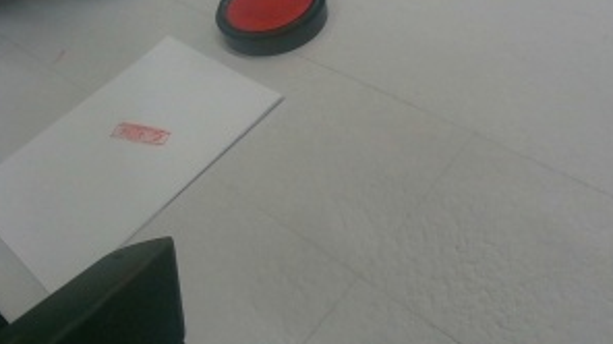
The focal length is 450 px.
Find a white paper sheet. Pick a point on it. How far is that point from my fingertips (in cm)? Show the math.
Where the fingertips would meet: at (397, 251), depth ~ 11.2 cm
White paper sheet: at (65, 199), depth ~ 23.1 cm
Forward = object depth - fingertip depth = 23.1 - 11.2 = 11.9 cm
Right of the fingertips ~ -16.2 cm
Down from the fingertips ~ -2.0 cm
Distance = sqrt(forward**2 + right**2 + down**2) = sqrt(11.9**2 + (-16.2)**2 + (-2.0)**2) = 20.2 cm
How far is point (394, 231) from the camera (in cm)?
19.9
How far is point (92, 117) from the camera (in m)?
0.26
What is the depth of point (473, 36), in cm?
25.6
